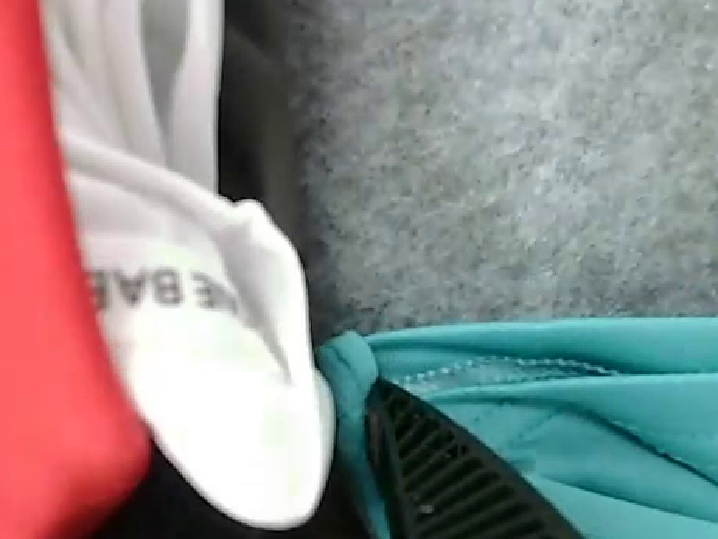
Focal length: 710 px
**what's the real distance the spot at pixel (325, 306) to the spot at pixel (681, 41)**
Around 7.4 centimeters

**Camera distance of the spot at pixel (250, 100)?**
Around 11.6 centimeters

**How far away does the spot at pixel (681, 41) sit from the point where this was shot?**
Around 11.6 centimeters

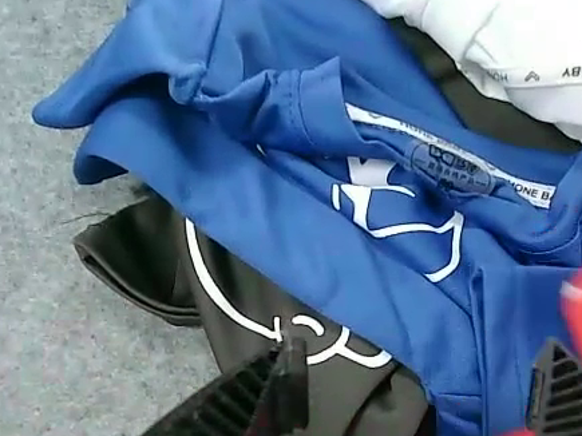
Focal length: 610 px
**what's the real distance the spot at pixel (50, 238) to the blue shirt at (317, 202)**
Around 12.3 centimeters

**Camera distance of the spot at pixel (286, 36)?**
Around 25.6 centimeters

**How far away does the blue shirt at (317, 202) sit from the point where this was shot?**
Around 23.6 centimeters

